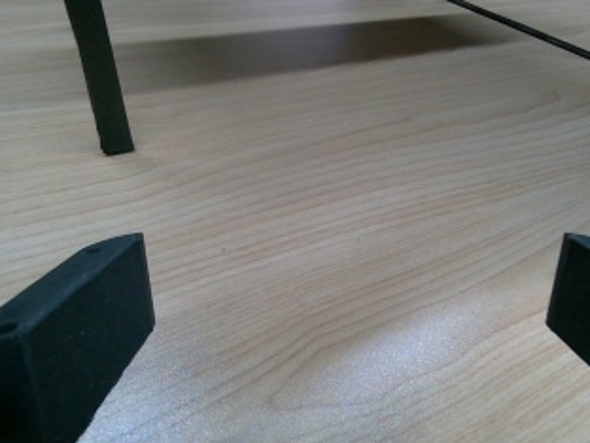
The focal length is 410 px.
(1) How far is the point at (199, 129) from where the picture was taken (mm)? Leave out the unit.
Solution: 203
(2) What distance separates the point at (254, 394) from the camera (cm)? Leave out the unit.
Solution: 11.0
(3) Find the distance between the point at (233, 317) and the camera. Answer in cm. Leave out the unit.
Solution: 12.7
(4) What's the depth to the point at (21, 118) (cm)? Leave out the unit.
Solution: 20.1
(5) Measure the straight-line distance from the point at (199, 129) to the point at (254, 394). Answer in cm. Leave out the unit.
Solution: 13.5
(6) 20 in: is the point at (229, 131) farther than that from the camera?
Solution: no
